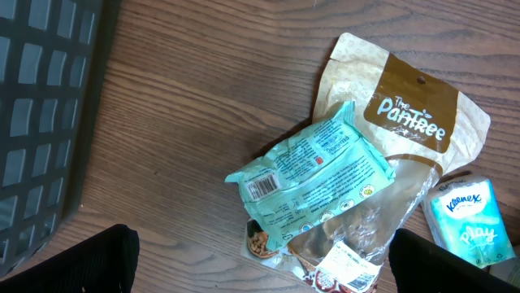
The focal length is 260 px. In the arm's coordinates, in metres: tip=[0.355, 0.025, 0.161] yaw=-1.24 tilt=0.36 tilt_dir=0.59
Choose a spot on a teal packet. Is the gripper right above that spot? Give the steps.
Teal packet: at (323, 169)
Spot straight below the gripper: (274, 169)
Offset right in the image ≈ 0.040 m
Offset up in the image ≈ 0.003 m
Image right, in the arm's axes = (cos(yaw), sin(yaw)) = (cos(-1.24), sin(-1.24)) = (0.325, -0.946)
Image up, in the arm's axes = (-sin(yaw), cos(yaw)) = (0.946, 0.325)
Move = offset right × image right + offset up × image up = 0.040 × (0.325, -0.946) + 0.003 × (0.946, 0.325) = (0.016, -0.037) m
New position = tip + move = (0.355, 0.025) + (0.016, -0.037) = (0.371, -0.012) m
Length of the move = √(0.016² + (-0.037)²) = 0.040 m
Lined up (within 0.02 m)? 0.040 ≥ 0.02, so no
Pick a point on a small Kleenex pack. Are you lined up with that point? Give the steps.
Small Kleenex pack: at (459, 204)
Spot straight below the gripper: (274, 169)
Offset right in the image ≈ 0.157 m
Offset up in the image ≈ -0.026 m
Image right, in the arm's axes = (cos(yaw), sin(yaw)) = (cos(-1.24), sin(-1.24)) = (0.325, -0.946)
Image up, in the arm's axes = (-sin(yaw), cos(yaw)) = (0.946, 0.325)
Move = offset right × image right + offset up × image up = 0.157 × (0.325, -0.946) + (-0.026) × (0.946, 0.325) = (0.026, -0.157) m
New position = tip + move = (0.355, 0.025) + (0.026, -0.157) = (0.381, -0.132) m
Length of the move = √(0.026² + (-0.157)²) = 0.159 m
Lined up (within 0.02 m)? 0.159 ≥ 0.02, so no
